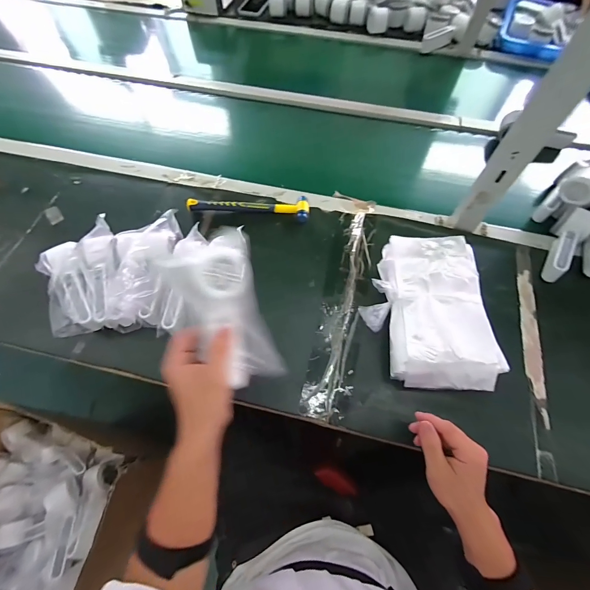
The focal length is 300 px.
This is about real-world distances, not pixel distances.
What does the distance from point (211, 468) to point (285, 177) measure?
0.902m

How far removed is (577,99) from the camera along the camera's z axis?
357 mm

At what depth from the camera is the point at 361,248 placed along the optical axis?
577 millimetres

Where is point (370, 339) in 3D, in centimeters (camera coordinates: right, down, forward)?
(12.4, 7.4, 49.8)

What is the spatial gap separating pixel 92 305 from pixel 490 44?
51.10 inches

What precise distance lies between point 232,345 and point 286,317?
23.9 centimetres

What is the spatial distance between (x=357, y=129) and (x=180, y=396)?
91.6cm

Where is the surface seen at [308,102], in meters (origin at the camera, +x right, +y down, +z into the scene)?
(0.040, -0.585, 0.921)

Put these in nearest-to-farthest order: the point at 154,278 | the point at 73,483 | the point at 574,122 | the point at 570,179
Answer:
the point at 154,278, the point at 570,179, the point at 73,483, the point at 574,122

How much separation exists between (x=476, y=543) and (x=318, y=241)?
1.605 feet

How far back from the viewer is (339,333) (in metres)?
0.512

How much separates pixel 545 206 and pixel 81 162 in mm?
991

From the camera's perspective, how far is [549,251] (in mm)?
580

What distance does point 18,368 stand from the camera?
1064 millimetres

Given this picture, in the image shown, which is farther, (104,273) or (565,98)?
(104,273)

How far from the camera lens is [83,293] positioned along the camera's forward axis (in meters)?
0.494

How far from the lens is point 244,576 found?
467 millimetres

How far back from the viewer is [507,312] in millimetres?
547

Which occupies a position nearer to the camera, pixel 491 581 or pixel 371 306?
pixel 491 581

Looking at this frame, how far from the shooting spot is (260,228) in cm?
58.9

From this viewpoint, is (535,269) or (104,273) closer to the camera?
(104,273)

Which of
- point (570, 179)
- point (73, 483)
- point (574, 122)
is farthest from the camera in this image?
point (574, 122)

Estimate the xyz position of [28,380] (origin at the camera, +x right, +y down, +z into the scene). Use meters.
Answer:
(-0.947, 0.305, 1.078)
